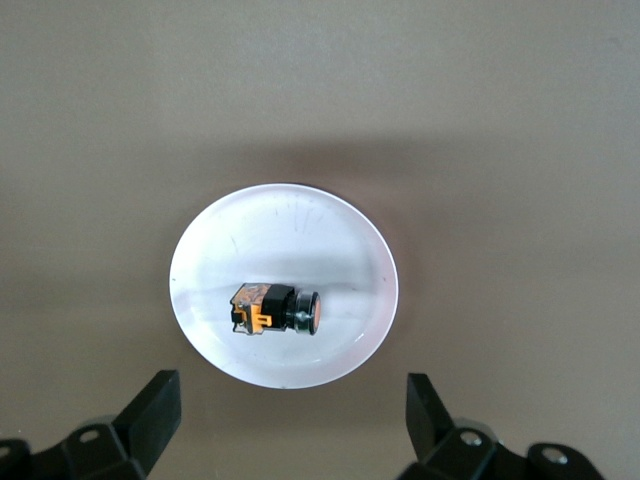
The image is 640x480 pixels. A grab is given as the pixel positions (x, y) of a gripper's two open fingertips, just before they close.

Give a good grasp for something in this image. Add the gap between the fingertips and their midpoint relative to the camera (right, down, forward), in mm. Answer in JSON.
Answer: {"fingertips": [[276, 265], [281, 337]], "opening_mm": 68, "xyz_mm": [-36, 51, 323]}

